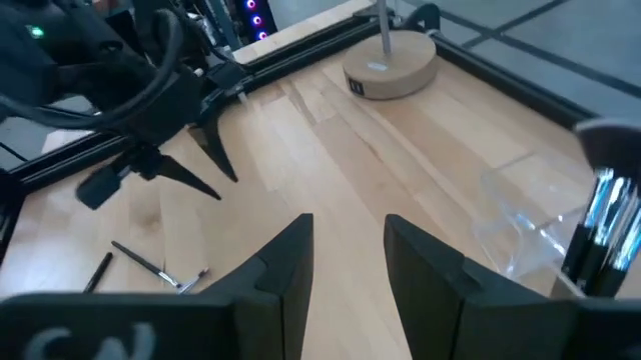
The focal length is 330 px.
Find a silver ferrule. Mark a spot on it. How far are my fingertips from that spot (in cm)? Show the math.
Where the fingertips would meet: at (350, 234), depth ~ 10.9 cm
Silver ferrule: at (604, 183), depth ~ 21.2 cm
Ahead = object depth - fingertip depth = 21.2 - 10.9 = 10.3 cm
Right of the fingertips ~ 17.7 cm
Down from the fingertips ~ -1.5 cm
Total distance = sqrt(ahead**2 + right**2 + down**2) = sqrt(10.3**2 + 17.7**2 + (-1.5)**2) = 20.5 cm
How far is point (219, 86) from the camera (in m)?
0.313
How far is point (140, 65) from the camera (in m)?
0.261
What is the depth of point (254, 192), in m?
0.411
